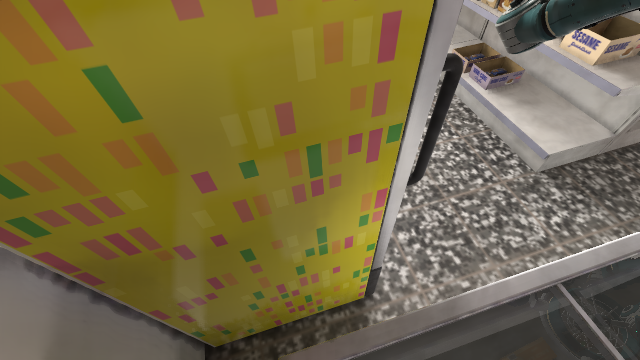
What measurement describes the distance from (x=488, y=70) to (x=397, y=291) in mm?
1850

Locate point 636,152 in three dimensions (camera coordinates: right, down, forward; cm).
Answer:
(205.0, -17.8, 183.8)

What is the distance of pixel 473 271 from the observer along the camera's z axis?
1417 millimetres

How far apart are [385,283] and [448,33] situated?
48.72 inches

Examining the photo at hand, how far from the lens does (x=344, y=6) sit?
33.3 cm

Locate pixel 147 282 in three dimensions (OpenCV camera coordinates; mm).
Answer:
(-408, 243, 672)

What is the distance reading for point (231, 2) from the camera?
0.976 ft

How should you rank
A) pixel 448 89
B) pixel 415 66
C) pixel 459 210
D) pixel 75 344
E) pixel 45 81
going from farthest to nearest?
pixel 459 210 → pixel 75 344 → pixel 448 89 → pixel 415 66 → pixel 45 81

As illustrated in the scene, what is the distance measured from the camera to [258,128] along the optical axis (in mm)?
429

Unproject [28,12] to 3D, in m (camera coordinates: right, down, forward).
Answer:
(-0.265, -0.152, 0.258)

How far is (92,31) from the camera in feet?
0.925

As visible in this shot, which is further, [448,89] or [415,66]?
[448,89]

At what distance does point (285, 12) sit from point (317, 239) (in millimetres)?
561

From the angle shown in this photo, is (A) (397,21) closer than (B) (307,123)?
Yes

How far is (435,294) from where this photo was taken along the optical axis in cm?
135.8

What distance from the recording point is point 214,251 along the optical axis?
0.655 m

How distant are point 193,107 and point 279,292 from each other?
0.770 m

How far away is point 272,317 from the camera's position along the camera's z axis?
1.165m

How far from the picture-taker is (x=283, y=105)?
1.350ft

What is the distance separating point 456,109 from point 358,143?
2.000 meters

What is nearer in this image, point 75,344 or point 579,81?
point 75,344

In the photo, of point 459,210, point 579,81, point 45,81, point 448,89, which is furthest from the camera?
point 579,81

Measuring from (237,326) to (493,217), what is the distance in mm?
1435
